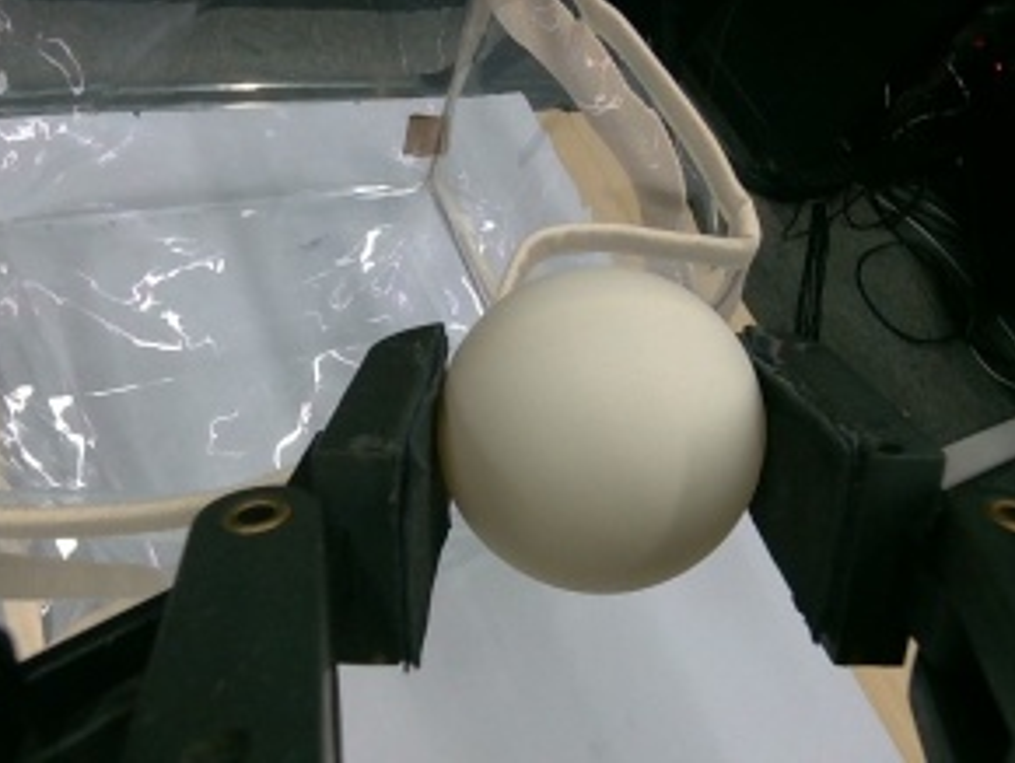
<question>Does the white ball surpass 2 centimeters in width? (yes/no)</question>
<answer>yes</answer>
